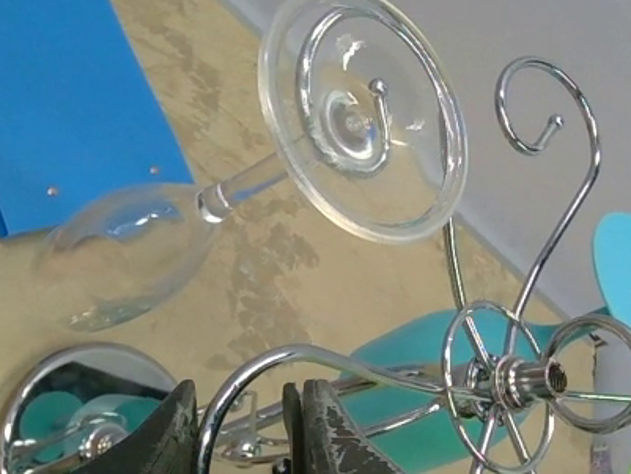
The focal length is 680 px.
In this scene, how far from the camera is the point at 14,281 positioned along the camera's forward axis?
0.45 meters

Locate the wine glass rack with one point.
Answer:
(507, 378)

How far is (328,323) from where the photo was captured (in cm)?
63.2

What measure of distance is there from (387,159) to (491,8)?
52.7cm

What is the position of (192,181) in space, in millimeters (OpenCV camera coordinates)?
(-101, -45, 558)

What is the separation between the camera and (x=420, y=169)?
0.19m

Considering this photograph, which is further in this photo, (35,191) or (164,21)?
(164,21)

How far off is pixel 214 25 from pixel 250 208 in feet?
0.61

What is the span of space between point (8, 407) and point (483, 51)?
540 millimetres

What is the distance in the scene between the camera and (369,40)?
0.18m

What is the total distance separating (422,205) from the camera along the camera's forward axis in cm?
18.5

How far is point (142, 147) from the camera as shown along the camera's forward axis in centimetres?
53.6

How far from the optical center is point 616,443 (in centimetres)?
91.4

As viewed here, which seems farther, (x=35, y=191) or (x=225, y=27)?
(x=225, y=27)

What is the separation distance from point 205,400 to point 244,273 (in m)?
0.12

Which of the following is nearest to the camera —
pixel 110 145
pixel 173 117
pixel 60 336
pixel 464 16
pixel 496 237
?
pixel 60 336

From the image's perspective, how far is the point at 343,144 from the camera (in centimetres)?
17.4

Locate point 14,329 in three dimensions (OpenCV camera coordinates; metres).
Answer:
(-0.198, 0.061, 0.435)
